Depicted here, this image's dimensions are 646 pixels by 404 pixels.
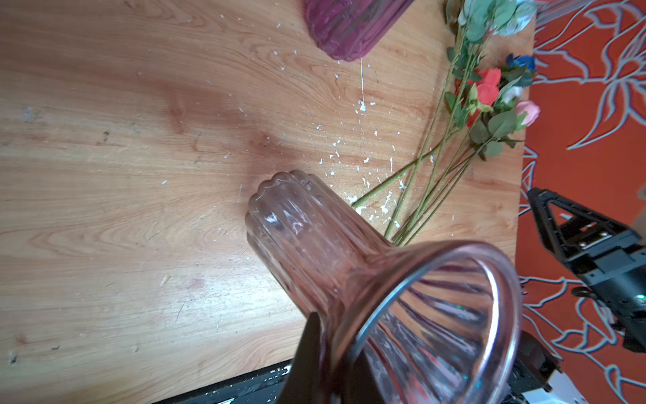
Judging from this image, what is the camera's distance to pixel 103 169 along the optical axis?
0.695 feet

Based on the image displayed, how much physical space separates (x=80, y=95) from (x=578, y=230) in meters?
0.577

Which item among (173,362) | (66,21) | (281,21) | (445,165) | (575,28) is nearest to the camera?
(66,21)

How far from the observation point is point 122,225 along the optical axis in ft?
0.724

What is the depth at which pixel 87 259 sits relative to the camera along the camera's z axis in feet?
0.690

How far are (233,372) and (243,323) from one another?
0.056 meters

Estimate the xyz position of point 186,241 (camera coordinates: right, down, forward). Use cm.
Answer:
(-15.6, 4.8, 24.8)

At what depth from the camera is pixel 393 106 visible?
379 millimetres

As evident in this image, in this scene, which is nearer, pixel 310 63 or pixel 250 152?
pixel 250 152

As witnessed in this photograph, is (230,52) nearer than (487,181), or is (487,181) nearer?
(230,52)

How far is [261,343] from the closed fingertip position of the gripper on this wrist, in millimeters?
255

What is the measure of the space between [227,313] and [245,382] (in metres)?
0.092

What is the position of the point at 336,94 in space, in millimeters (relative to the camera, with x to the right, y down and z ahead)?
(11, -135, 325)

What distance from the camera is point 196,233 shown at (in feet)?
0.827

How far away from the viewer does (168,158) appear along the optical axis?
235 mm

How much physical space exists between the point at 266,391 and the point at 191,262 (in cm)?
19.5

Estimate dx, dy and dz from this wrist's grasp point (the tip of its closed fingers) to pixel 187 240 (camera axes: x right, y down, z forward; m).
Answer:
(-0.154, -0.003, 0.153)

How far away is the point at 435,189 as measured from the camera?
0.443 meters

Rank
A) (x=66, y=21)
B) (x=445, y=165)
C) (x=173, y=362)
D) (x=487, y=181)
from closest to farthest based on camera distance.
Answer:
(x=66, y=21)
(x=173, y=362)
(x=445, y=165)
(x=487, y=181)

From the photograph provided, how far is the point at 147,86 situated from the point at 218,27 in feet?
0.313

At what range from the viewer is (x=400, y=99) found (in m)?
0.385

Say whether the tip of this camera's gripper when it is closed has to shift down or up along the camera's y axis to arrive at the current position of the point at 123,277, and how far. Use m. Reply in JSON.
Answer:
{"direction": "down", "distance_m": 0.026}

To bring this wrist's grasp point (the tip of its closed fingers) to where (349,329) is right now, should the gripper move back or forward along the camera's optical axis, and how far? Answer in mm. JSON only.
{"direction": "back", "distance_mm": 23}

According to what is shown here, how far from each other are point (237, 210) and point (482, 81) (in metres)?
0.488

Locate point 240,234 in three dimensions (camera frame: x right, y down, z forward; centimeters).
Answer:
(-10.7, 4.5, 27.4)

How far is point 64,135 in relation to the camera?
19.8cm

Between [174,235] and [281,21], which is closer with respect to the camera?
[174,235]
